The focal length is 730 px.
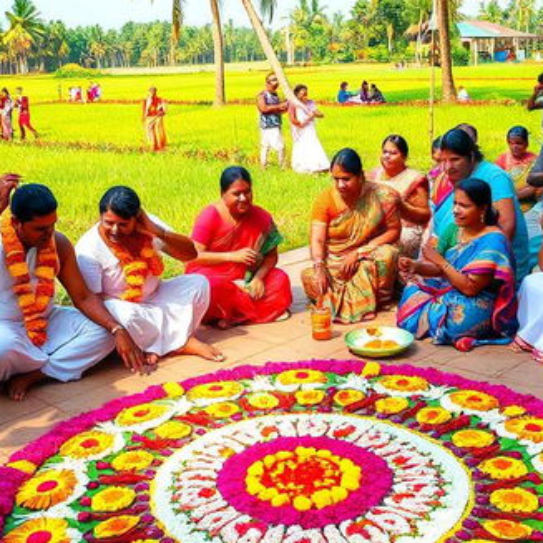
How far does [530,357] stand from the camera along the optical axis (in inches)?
187

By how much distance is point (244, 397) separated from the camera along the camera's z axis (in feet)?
13.7

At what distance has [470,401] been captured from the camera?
13.3 feet

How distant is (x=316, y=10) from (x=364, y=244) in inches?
3104

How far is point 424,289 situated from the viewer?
205 inches

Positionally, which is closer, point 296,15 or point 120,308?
point 120,308

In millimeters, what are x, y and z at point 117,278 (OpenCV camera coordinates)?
(-1036, 44, 4834)

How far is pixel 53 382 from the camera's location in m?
4.60

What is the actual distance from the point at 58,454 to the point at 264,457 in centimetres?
104

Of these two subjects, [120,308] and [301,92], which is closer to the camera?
[120,308]

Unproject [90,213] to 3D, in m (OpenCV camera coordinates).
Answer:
(-2.53, -0.81, 10.07)

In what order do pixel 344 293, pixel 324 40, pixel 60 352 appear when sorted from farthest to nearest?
pixel 324 40, pixel 344 293, pixel 60 352

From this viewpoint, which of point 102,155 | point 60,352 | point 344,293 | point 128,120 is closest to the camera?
point 60,352

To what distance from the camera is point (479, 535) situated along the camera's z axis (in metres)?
2.91

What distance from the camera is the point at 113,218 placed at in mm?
4546

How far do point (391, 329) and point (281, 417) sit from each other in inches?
53.0

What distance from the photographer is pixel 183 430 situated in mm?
3802

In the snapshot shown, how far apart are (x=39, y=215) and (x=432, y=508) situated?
2.63 m

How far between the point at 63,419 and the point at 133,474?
2.93 feet

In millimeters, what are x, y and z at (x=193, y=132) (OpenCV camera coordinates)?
(-2155, -3834, 19892)

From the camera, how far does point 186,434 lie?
377 cm

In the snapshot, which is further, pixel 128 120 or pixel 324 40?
pixel 324 40

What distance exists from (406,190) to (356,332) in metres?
1.66
